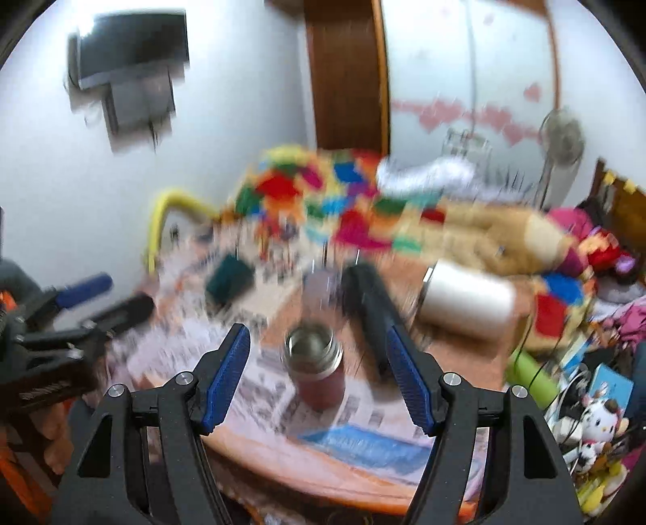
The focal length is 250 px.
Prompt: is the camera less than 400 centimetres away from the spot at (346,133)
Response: yes

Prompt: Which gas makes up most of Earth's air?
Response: Nitrogen

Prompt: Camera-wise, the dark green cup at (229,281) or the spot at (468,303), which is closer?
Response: the spot at (468,303)

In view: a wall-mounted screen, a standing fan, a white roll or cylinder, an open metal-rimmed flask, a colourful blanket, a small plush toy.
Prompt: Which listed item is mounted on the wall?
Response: Screen

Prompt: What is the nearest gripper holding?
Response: Nothing; its jaws are open

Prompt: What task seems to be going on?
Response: Picking up items from a cluttered table

